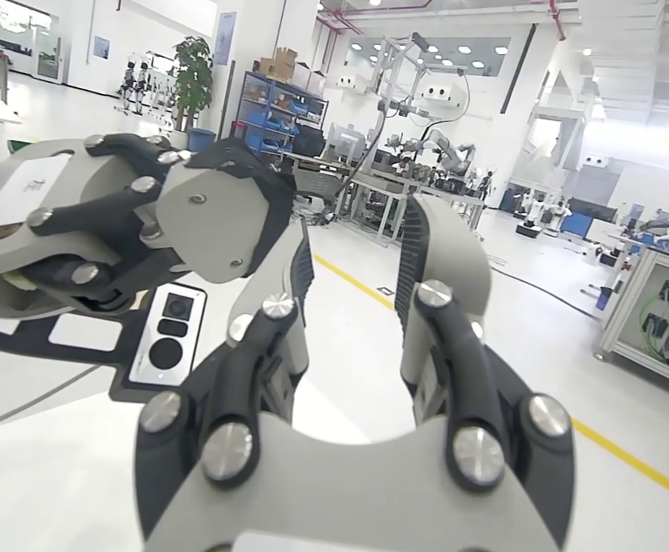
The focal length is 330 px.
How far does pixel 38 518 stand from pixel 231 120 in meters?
5.38

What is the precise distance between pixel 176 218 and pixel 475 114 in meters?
7.08

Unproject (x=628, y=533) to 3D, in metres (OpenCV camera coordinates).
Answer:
(1.106, 0.941, 1.343)

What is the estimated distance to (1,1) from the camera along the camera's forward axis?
467.3 centimetres

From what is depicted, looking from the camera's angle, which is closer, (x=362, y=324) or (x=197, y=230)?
(x=197, y=230)

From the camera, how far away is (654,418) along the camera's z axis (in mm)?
2053

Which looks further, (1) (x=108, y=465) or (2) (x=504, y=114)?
(2) (x=504, y=114)

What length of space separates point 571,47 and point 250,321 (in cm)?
780.9

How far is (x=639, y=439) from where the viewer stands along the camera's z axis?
6.035ft

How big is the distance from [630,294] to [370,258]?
84.11 inches

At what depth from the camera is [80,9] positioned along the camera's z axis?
5291mm

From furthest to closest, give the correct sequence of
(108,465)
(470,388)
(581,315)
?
(581,315) > (108,465) > (470,388)

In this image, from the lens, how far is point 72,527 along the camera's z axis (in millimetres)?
339

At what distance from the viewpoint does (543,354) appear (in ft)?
7.94

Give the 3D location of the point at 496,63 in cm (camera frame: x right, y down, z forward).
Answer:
(314.4, -412.3, 553.9)

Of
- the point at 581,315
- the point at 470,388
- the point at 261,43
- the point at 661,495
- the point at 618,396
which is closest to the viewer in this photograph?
the point at 470,388

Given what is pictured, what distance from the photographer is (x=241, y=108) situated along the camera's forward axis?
4735 mm

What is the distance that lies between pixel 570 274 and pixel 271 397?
577.9 cm

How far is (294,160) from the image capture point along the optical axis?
4.08 meters

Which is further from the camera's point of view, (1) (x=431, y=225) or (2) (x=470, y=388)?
(1) (x=431, y=225)

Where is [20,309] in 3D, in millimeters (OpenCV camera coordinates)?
(-122, 11, 141)

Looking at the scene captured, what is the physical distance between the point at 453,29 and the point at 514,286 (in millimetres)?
5363

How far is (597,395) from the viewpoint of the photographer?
212.2 centimetres
